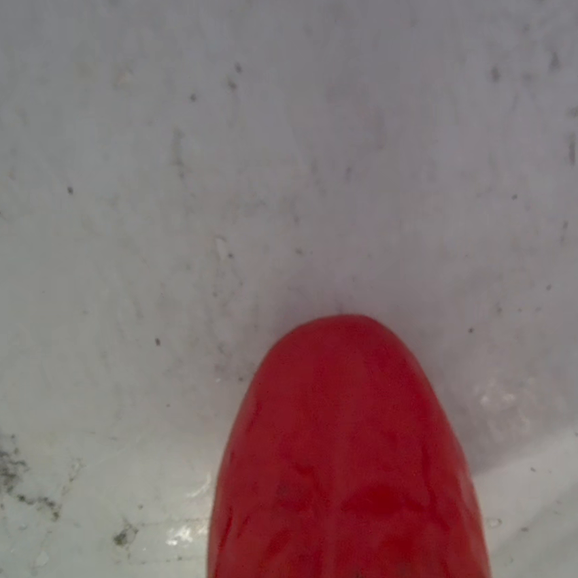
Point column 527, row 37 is 0.00 m above the work surface.
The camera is 0.10 m above the work surface.
